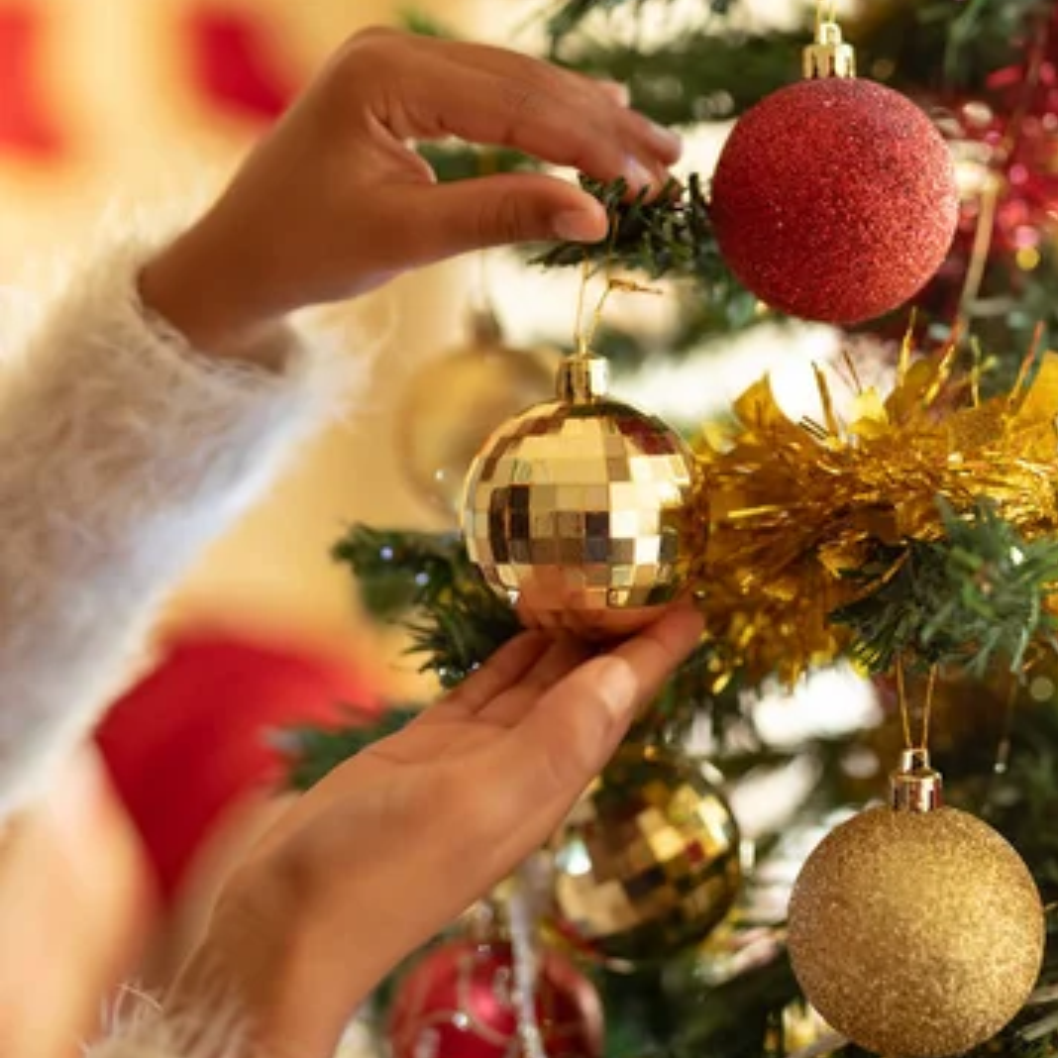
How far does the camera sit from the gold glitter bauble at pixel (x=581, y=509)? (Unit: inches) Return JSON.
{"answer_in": 23.4}
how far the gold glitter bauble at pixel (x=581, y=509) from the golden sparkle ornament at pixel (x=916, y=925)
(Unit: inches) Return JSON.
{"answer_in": 5.1}
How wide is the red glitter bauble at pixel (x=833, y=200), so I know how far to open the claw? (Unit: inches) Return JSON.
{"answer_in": 2.4}
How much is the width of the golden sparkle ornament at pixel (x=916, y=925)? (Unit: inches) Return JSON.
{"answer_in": 2.4}
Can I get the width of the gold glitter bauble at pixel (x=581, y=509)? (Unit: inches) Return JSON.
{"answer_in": 2.2}
